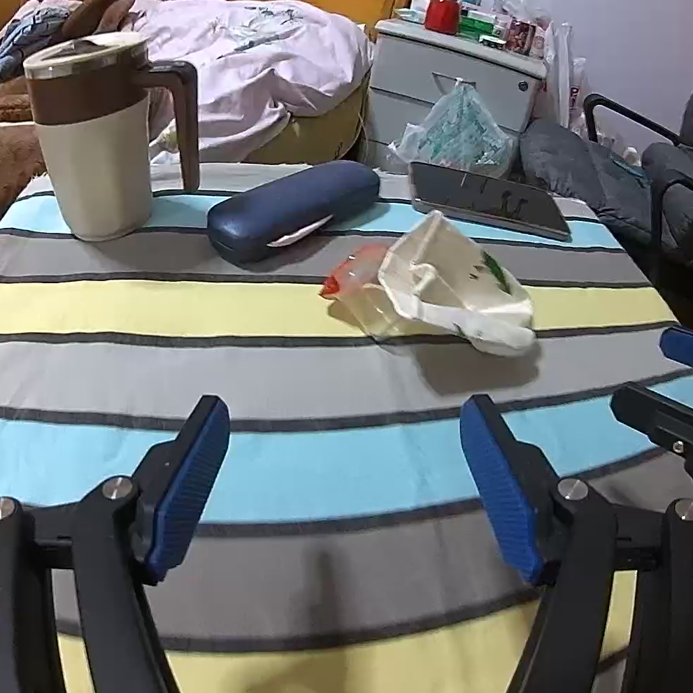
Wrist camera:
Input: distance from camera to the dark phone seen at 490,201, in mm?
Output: Approximately 377 mm
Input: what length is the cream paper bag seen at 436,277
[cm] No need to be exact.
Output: Approximately 9 cm
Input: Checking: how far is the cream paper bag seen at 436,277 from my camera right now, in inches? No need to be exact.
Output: Approximately 9 in
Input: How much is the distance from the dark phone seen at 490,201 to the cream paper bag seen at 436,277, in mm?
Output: Approximately 195 mm
